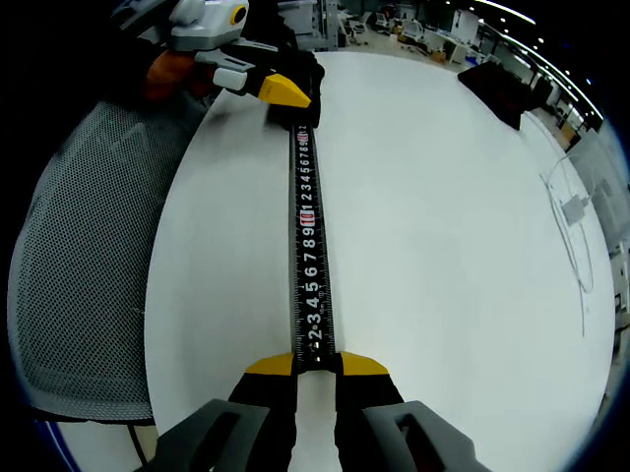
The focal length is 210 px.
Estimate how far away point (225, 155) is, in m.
0.194
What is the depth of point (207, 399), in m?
0.114
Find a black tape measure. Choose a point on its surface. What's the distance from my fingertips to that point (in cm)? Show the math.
Where the fingertips would meet: pixel (323, 345), depth ≈ 12.5 cm
Black tape measure: pixel (313, 329), depth ≈ 11.1 cm
Ahead = object depth - fingertip depth = 11.1 - 12.5 = -1.4 cm
Right of the fingertips ≈ -0.6 cm
Down from the fingertips ≈ -1.7 cm
Total distance = √(ahead² + right² + down²) = √((-1.4)² + (-0.6)² + (-1.7)²) = 2.3 cm
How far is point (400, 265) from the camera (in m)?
0.144
